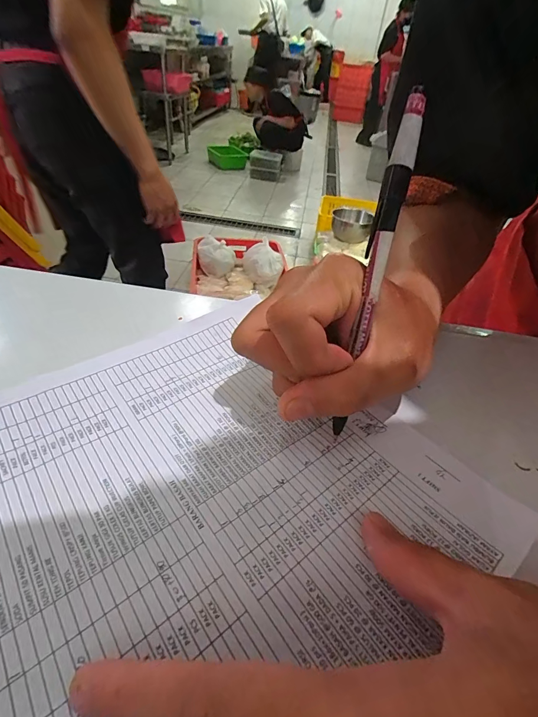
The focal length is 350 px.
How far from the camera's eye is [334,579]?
0.136 meters

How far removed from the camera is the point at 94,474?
157 millimetres

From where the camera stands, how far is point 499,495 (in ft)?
0.539

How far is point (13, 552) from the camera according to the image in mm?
132

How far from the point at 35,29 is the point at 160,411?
849mm

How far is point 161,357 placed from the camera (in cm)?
21.9

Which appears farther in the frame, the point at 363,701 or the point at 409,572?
the point at 409,572

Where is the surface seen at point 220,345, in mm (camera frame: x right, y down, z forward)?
(-32, -8, 234)

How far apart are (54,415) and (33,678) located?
0.106 meters

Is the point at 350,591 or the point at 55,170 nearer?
the point at 350,591

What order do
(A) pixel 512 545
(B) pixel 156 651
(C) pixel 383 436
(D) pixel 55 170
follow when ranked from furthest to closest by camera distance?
(D) pixel 55 170 → (C) pixel 383 436 → (A) pixel 512 545 → (B) pixel 156 651

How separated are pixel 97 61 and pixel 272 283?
0.978m

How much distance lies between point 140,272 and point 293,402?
1.011 metres

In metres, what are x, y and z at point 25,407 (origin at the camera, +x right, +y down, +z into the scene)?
(-0.124, 0.025, 0.180)

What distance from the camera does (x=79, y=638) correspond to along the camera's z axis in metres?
0.115

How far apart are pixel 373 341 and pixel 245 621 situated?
0.121 metres

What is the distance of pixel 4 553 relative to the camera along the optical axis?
0.132 meters

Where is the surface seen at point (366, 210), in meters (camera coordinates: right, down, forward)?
(0.553, -0.845, 2.021)

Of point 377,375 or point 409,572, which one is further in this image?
point 377,375

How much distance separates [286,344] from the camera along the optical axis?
5.75 inches

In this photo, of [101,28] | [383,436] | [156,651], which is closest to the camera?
[156,651]

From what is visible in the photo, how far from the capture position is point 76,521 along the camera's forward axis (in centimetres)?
14.2

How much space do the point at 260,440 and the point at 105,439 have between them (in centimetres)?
7.6
